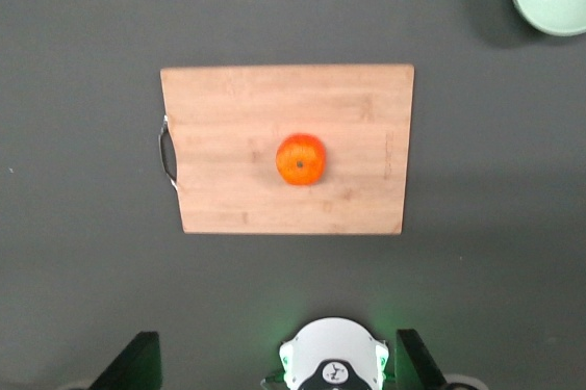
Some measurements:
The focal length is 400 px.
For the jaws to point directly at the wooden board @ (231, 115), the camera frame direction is up.
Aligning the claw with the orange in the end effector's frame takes 0.1 inches to the right and 3.8 inches up.
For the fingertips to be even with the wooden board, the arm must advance 15.6 inches.
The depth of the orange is 20.0 inches.
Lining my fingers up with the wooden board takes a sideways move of 3.5 inches to the left.
